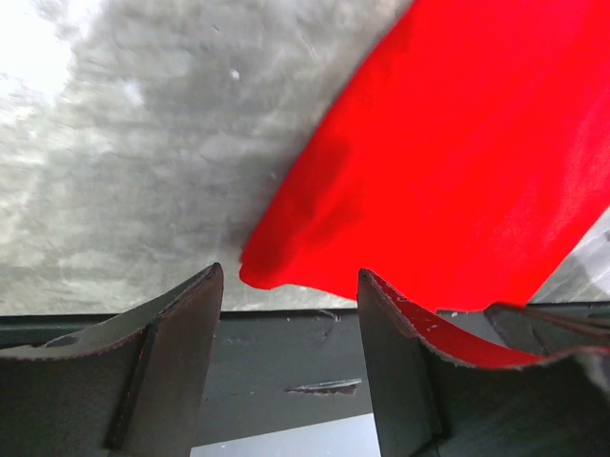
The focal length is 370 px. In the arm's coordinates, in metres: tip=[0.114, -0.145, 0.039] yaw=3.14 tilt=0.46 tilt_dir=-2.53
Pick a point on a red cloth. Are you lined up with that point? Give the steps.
Red cloth: at (452, 176)
Where the gripper would land: (266, 233)
Offset right in the image ≈ 0.099 m
Offset up in the image ≈ 0.013 m
Image right, in the arm's axes = (cos(yaw), sin(yaw)) = (cos(3.14), sin(3.14)) = (-1.000, 0.002)
Image up, in the arm's axes = (-sin(yaw), cos(yaw)) = (-0.002, -1.000)
Move = offset right · image right + offset up · image up = 0.099 · (-1.000, 0.002) + 0.013 · (-0.002, -1.000) = (-0.099, -0.013) m
Target = tip + move = (0.114, -0.145) + (-0.099, -0.013) = (0.015, -0.158) m
Length of the move = √((-0.099)² + (-0.013)²) = 0.100 m
Lined up (within 0.02 m)? 0.100 ≥ 0.02, so no
